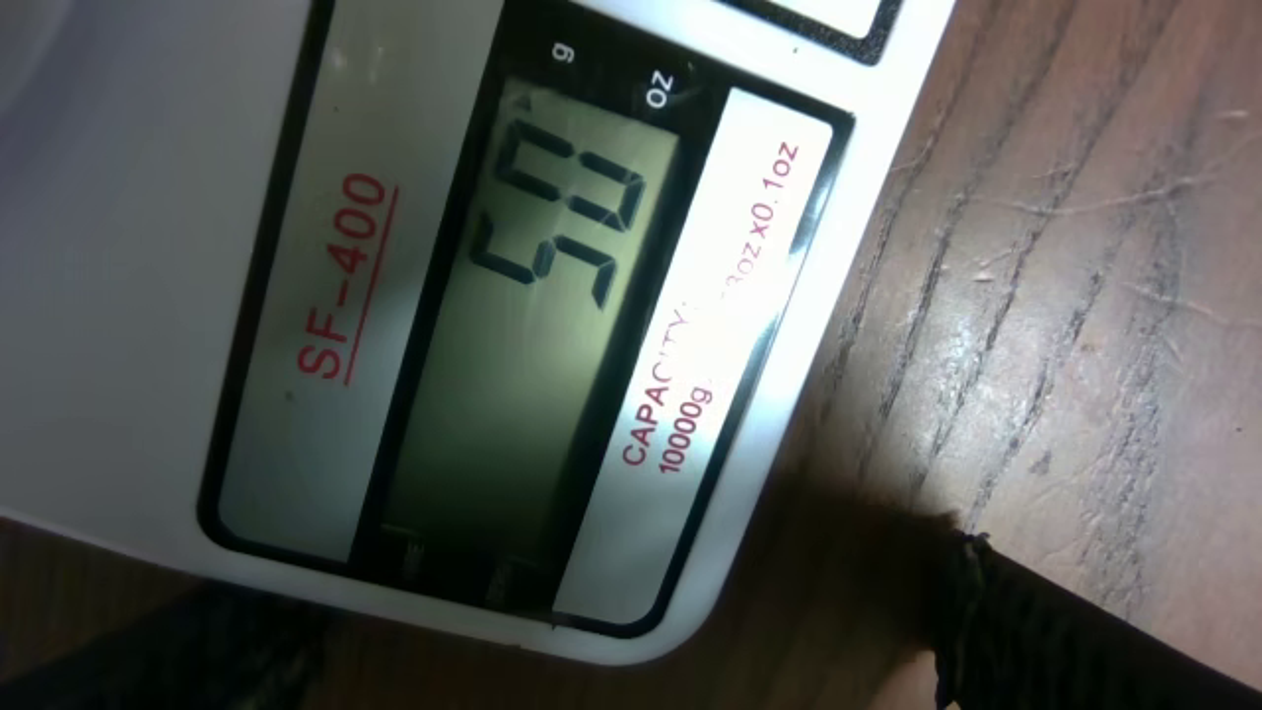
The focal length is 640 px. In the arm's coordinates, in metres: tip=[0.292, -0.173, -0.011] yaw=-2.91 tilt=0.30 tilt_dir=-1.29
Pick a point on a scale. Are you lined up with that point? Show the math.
Scale: pixel (430, 243)
Spot straight below the gripper: (627, 582)
Error right in the picture: about -0.021 m
Error up in the picture: about 0.049 m
Picture right, in the arm's axes = (cos(yaw), sin(yaw)) = (cos(-2.91), sin(-2.91)) = (-0.973, -0.230)
Picture up, in the arm's axes = (-sin(yaw), cos(yaw)) = (0.230, -0.973)
Move = error right * picture right + error up * picture up = -0.021 * (-0.973, -0.230) + 0.049 * (0.230, -0.973) = (0.032, -0.043) m
Target = tip + move = (0.292, -0.173) + (0.032, -0.043) = (0.324, -0.216) m
Distance to move = sqrt(0.032^2 + (-0.043)^2) = 0.054 m
Lined up (within 0.02 m)? 0.054 >= 0.02, so no
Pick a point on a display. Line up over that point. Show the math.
Display: pixel (576, 164)
Spot straight below the gripper: (627, 582)
Error right in the picture: about -0.006 m
Error up in the picture: about 0.058 m
Picture right, in the arm's axes = (cos(yaw), sin(yaw)) = (cos(-2.91), sin(-2.91)) = (-0.973, -0.230)
Picture up, in the arm's axes = (-sin(yaw), cos(yaw)) = (0.230, -0.973)
Move = error right * picture right + error up * picture up = -0.006 * (-0.973, -0.230) + 0.058 * (0.230, -0.973) = (0.019, -0.055) m
Target = tip + move = (0.292, -0.173) + (0.019, -0.055) = (0.311, -0.228) m
Distance to move = sqrt(0.019^2 + (-0.055)^2) = 0.058 m
Already lined up (within 0.02 m)? 0.058 >= 0.02, so no
